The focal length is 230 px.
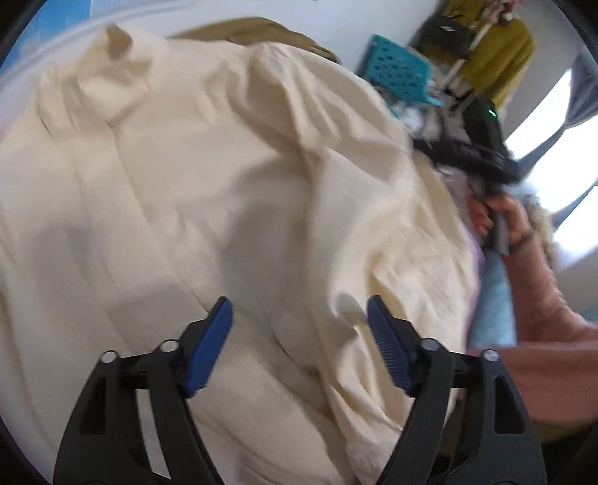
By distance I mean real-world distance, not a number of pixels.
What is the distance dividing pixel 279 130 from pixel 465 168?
23.2 cm

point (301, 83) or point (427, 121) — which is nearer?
point (301, 83)

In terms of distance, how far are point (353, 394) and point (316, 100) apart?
0.790ft

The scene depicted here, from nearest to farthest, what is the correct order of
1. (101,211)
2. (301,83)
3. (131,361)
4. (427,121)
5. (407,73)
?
(131,361)
(101,211)
(301,83)
(407,73)
(427,121)

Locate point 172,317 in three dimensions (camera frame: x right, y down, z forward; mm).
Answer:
(-78, 47, 122)

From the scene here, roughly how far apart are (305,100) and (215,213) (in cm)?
13.7

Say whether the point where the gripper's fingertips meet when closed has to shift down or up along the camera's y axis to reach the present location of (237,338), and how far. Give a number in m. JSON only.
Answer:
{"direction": "down", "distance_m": 0.027}

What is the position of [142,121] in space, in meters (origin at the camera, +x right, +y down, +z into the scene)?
(-0.147, -0.114, 0.158)

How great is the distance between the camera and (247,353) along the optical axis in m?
0.129

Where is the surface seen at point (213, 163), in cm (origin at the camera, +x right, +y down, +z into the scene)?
(-7.0, -6.5, 17.6)

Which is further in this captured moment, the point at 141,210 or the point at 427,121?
the point at 427,121

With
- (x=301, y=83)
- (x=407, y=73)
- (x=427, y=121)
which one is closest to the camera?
(x=301, y=83)

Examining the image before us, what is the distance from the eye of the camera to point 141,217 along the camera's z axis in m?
0.141

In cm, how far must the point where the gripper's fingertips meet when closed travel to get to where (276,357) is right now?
4.2

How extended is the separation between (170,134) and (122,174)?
0.183 ft

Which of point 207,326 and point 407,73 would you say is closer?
point 207,326

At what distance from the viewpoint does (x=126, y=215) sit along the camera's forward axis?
0.137m

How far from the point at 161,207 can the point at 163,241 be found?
0.028m

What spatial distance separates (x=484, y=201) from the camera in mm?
228

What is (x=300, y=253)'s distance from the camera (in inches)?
6.79

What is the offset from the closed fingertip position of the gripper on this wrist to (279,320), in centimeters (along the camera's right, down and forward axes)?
(-1.2, 1.8, 1.6)

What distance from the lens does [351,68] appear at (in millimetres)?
553

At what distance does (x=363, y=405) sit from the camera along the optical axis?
0.361 feet

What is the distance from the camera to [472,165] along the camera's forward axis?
0.216 meters

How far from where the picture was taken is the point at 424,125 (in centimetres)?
74.6

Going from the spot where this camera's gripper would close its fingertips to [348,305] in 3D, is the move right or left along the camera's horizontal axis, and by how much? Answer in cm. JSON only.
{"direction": "right", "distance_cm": 2.8}

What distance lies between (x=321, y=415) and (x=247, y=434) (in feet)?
0.167
